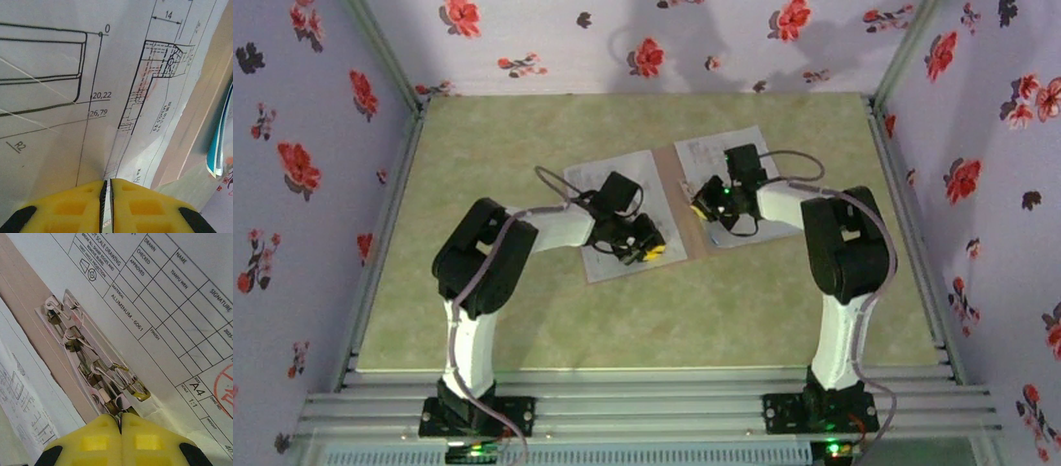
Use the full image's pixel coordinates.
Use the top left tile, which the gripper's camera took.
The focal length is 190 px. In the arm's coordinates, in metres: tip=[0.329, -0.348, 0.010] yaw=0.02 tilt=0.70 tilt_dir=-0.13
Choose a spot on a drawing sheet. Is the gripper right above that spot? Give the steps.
Drawing sheet: at (45, 97)
Spot straight below the gripper: (106, 176)
Error right in the image ≈ -0.024 m
Error up in the image ≈ 0.054 m
Image right, in the arm's axes = (cos(yaw), sin(yaw)) = (cos(0.02), sin(0.02)) = (1.000, 0.020)
Image up, in the arm's axes = (-sin(yaw), cos(yaw)) = (-0.020, 1.000)
Move = error right · image right + error up · image up = -0.024 · (1.000, 0.020) + 0.054 · (-0.020, 1.000) = (-0.025, 0.054) m
Target = tip + move = (0.329, -0.348) + (-0.025, 0.054) = (0.304, -0.294) m
Distance to move = √((-0.025)² + 0.054²) = 0.060 m
Lined up (within 0.02 m)? 0.060 ≥ 0.02, so no
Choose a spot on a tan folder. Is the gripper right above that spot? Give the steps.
Tan folder: at (201, 97)
Spot straight below the gripper: (106, 176)
Error right in the image ≈ 0.071 m
Error up in the image ≈ 0.022 m
Image right, in the arm's axes = (cos(yaw), sin(yaw)) = (cos(0.02), sin(0.02)) = (1.000, 0.020)
Image up, in the arm's axes = (-sin(yaw), cos(yaw)) = (-0.020, 1.000)
Move = error right · image right + error up · image up = 0.071 · (1.000, 0.020) + 0.022 · (-0.020, 1.000) = (0.071, 0.023) m
Target = tip + move = (0.329, -0.348) + (0.071, 0.023) = (0.400, -0.325) m
Distance to move = √(0.071² + 0.023²) = 0.075 m
Lined up (within 0.02 m)? 0.075 ≥ 0.02, so no
